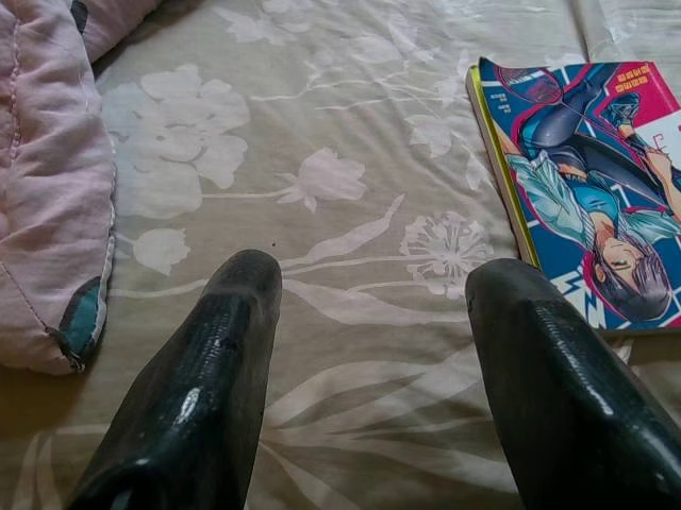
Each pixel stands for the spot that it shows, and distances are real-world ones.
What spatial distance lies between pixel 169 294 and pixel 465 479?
0.617 ft

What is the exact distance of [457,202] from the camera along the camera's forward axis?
0.273m

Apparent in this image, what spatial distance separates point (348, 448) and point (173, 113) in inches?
9.11

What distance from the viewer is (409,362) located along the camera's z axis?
0.745 feet

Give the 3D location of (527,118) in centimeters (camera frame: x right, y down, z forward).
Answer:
(13.1, -9.8, 30.0)

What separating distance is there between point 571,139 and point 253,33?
24.6cm

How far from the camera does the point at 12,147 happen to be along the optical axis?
20.5cm

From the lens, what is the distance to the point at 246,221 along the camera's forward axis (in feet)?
0.822

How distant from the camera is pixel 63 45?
0.738 ft

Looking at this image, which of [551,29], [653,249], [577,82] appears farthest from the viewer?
[551,29]

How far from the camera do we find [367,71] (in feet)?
1.048

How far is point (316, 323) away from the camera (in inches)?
9.05

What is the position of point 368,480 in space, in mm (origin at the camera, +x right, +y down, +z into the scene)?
(13, 117, 222)

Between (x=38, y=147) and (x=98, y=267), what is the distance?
2.52 inches

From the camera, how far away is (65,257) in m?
0.197

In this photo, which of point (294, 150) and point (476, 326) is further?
point (294, 150)

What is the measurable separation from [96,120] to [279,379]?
0.565 feet

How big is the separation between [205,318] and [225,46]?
302mm

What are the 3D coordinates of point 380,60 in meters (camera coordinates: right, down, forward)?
(0.029, -0.152, 0.327)

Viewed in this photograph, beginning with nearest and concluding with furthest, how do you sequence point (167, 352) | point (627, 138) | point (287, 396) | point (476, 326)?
point (167, 352)
point (476, 326)
point (287, 396)
point (627, 138)

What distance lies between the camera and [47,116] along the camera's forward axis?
20.9 cm

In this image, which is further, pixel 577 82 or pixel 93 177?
pixel 577 82

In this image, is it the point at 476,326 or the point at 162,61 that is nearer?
the point at 476,326
